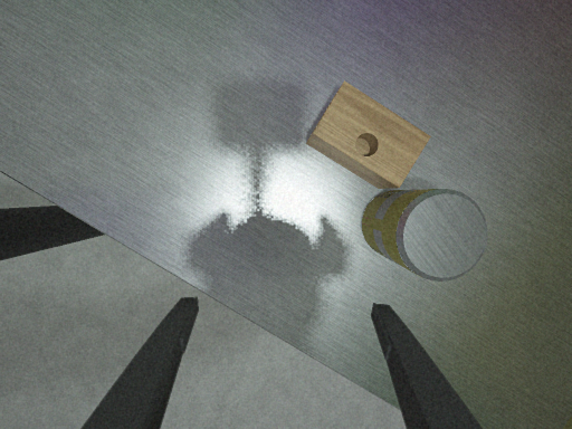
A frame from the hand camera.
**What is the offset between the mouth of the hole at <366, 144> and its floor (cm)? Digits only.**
3

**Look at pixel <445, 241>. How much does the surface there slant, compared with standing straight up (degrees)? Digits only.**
90

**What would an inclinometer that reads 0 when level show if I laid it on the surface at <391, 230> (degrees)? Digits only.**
89

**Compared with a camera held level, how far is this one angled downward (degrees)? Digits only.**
86

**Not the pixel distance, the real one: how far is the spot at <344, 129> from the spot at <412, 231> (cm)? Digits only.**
11

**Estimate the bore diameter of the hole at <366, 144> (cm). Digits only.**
2

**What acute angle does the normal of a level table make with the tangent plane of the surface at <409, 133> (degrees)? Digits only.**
90

